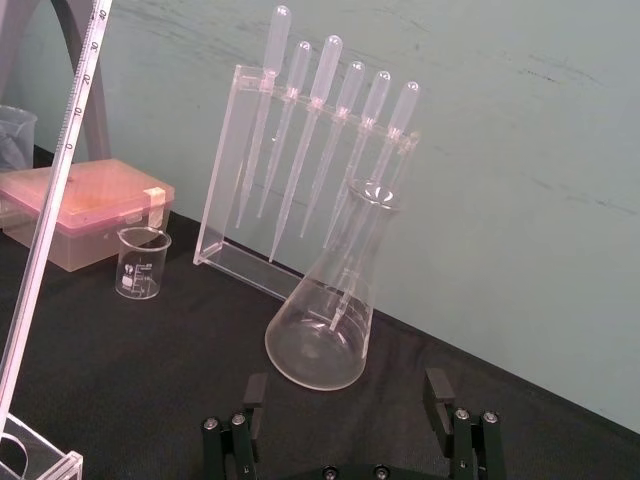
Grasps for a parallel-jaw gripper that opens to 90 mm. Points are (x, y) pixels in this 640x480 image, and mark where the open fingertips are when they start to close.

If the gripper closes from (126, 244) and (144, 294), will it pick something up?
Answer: Yes

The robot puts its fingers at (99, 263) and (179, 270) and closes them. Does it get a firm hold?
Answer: Yes

